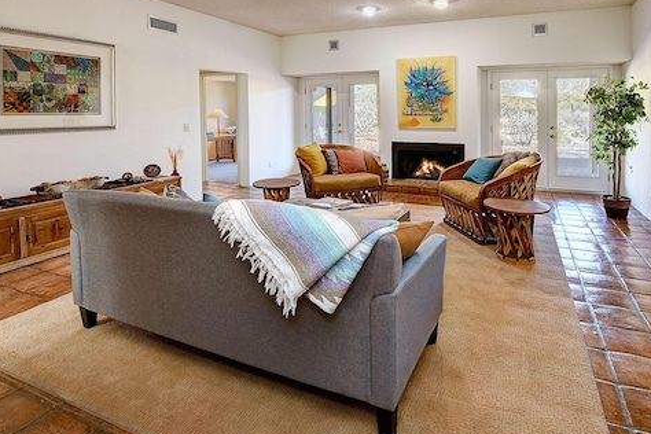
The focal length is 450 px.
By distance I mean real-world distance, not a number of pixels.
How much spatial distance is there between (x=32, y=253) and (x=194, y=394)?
2.64 metres

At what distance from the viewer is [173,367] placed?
2269mm

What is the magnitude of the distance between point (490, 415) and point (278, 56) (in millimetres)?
7250

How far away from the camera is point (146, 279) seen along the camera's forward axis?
223 centimetres

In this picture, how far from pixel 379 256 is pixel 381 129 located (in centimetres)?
614

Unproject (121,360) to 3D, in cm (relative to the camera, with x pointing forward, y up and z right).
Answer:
(234, -72, -102)

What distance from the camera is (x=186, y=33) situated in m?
5.89

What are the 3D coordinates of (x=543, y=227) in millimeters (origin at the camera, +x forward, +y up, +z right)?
(4726, -108, 2349)

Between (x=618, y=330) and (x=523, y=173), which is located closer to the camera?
(x=618, y=330)

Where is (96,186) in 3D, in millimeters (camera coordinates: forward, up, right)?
(4403, 303, -2183)

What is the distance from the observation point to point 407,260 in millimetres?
1930

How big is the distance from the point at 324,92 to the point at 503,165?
179 inches

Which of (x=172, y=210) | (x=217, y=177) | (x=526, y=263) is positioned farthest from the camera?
(x=217, y=177)

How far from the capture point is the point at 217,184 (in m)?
8.04

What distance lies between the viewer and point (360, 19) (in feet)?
21.5

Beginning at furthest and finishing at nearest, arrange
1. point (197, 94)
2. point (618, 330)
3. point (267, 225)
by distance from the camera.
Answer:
point (197, 94) → point (618, 330) → point (267, 225)

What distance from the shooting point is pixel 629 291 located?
3.00 meters

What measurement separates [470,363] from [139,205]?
176 cm

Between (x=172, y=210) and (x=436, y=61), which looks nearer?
(x=172, y=210)

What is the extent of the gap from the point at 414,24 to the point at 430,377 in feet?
20.0

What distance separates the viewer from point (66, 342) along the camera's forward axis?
253 cm

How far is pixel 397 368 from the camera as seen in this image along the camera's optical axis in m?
1.66

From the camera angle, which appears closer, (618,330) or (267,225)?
(267,225)
